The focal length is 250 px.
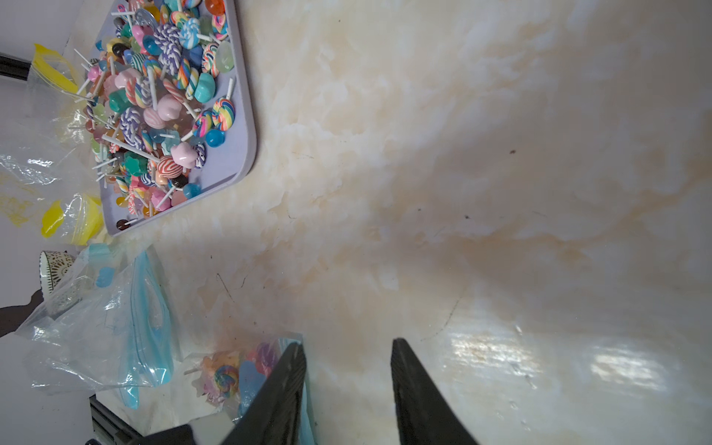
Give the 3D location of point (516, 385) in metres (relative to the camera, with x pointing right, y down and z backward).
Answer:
(0.083, 0.078, -0.123)

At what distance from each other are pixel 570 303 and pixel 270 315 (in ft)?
0.674

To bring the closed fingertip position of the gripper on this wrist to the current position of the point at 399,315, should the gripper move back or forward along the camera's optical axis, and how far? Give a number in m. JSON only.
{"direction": "forward", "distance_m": 0.059}

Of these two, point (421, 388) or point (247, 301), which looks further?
point (247, 301)

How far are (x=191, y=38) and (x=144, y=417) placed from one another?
0.526 metres

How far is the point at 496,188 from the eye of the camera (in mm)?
123

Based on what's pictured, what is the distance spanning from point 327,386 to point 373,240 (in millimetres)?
115

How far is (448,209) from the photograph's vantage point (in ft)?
0.442

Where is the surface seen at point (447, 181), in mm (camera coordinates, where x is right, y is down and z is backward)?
(54, -17, -135)

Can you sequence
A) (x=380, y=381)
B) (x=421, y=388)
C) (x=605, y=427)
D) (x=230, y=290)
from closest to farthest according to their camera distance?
(x=421, y=388), (x=605, y=427), (x=380, y=381), (x=230, y=290)

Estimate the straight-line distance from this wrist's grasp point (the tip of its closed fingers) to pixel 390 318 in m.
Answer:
0.068

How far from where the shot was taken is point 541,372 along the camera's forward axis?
11.7cm

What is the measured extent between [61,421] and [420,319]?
0.878m

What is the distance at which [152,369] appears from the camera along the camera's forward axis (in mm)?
303

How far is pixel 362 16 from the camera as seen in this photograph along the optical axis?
6.14 inches

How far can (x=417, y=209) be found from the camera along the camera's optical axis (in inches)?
5.68

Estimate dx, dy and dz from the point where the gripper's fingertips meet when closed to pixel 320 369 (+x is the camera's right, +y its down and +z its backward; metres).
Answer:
(-0.022, 0.060, -0.097)

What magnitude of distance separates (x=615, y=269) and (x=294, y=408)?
134 millimetres

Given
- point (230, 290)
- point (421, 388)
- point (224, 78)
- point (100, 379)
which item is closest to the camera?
point (421, 388)

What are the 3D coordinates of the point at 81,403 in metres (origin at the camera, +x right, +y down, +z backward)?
(-0.626, 0.412, -0.584)

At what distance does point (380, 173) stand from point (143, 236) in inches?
14.94

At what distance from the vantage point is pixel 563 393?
11.3cm

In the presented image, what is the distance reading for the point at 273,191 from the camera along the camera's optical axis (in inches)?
8.19

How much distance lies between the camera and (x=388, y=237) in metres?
0.155

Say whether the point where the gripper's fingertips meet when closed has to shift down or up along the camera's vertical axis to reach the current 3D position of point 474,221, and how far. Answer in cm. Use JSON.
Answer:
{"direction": "up", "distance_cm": 4.8}

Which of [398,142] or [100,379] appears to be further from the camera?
[100,379]
